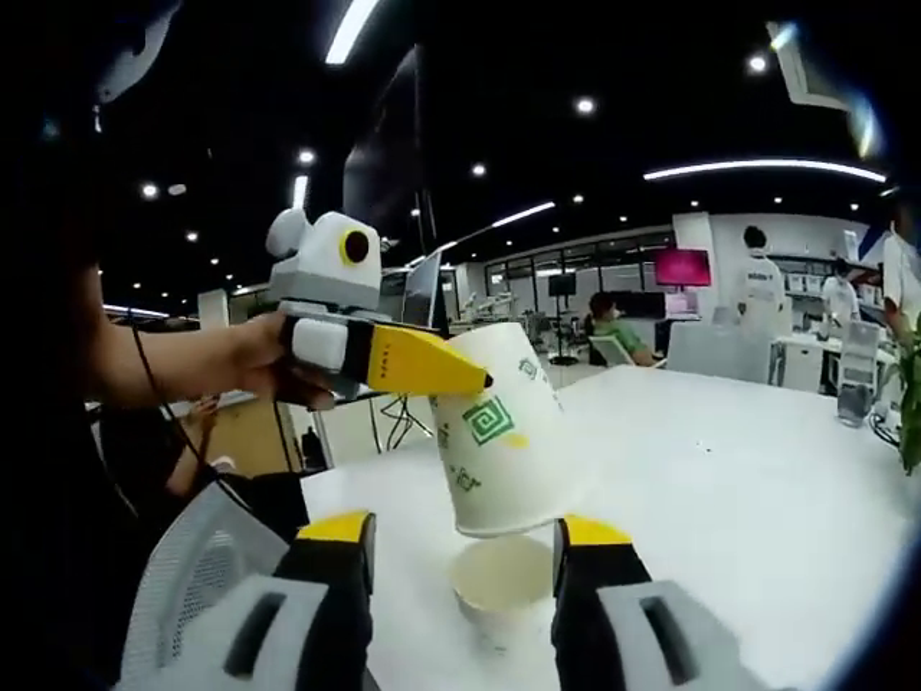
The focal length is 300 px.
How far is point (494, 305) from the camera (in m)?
5.309
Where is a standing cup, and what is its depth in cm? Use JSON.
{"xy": [501, 588], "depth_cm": 16.1}
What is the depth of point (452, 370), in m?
0.115
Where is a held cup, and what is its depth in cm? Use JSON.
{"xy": [504, 439], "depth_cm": 12.0}
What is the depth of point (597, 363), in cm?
423.7
